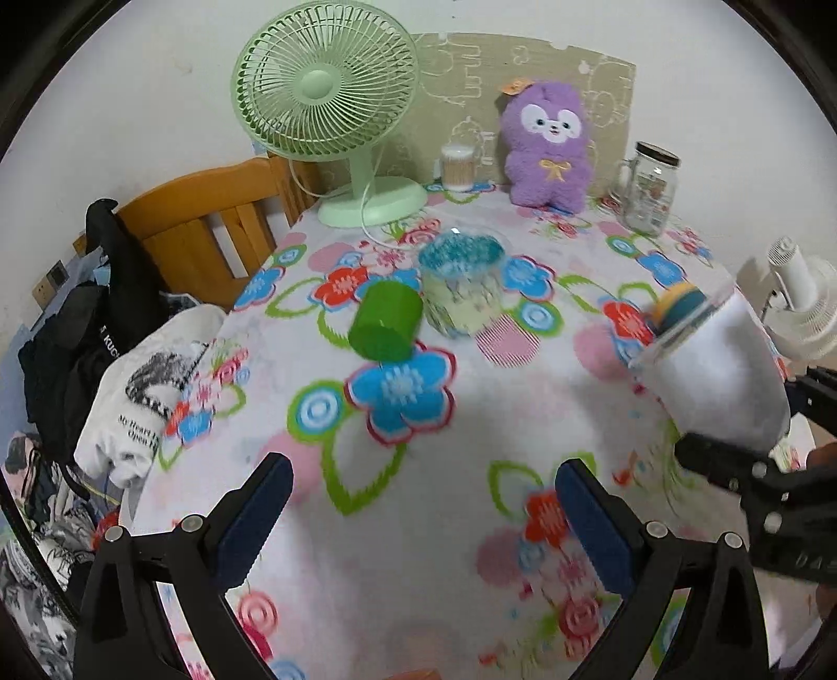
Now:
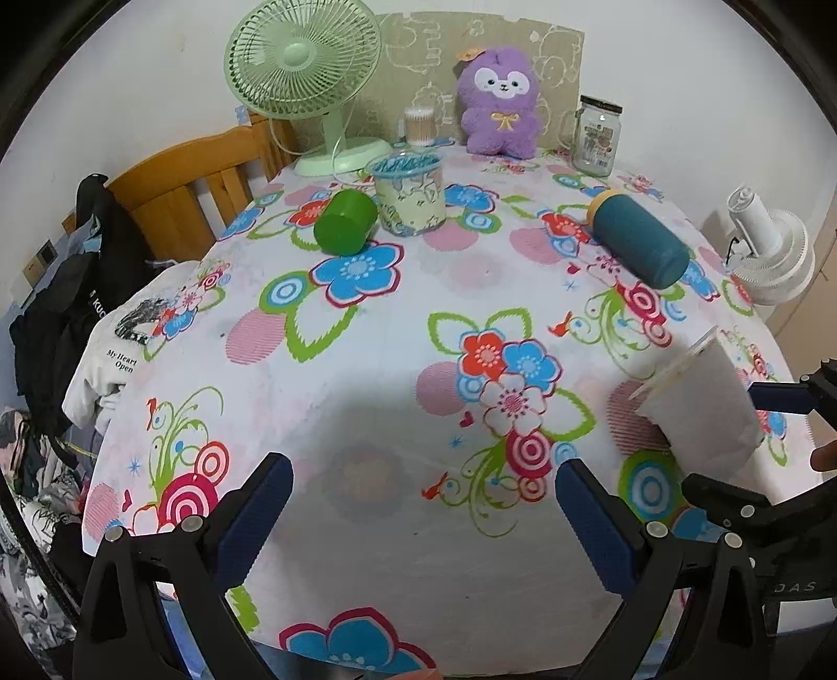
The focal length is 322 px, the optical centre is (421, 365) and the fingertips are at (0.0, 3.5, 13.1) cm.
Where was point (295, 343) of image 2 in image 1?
[336, 489]
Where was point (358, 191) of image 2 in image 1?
[398, 277]
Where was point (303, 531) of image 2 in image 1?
out of view
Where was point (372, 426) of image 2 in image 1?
[430, 598]
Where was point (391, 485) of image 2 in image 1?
[448, 654]
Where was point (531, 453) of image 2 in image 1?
[582, 617]
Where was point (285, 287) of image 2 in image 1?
[316, 403]
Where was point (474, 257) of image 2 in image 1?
[537, 377]
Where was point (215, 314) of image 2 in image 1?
[236, 426]
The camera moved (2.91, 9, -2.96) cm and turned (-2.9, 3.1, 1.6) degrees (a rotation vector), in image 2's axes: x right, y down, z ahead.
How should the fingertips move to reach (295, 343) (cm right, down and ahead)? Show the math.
In image 1: (336, 489)
Lens distortion: too large to triangulate
Estimated depth ≈ 22.5 cm
Right of the camera ≈ -9.4 cm
Down from the camera ≈ -1.6 cm
From the fingertips = (right, down, depth) - fingertips = (-9.4, -1.6, 22.5) - (0.0, 3.5, 13.1) = (-9.4, -5.1, 9.4) cm
Would closing now pinch that exact spot? no
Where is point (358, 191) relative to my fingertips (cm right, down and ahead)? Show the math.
In image 1: (398, 277)
Lens distortion: too large to triangulate
Estimated depth ≈ 26.8 cm
Right of the camera ≈ -6.0 cm
Down from the camera ≈ -16.4 cm
From the fingertips = (right, down, depth) - fingertips = (-6.0, -16.4, 26.8) - (0.0, 3.5, 13.1) = (-6.0, -19.9, 13.7) cm
Would closing now pinch that exact spot? no
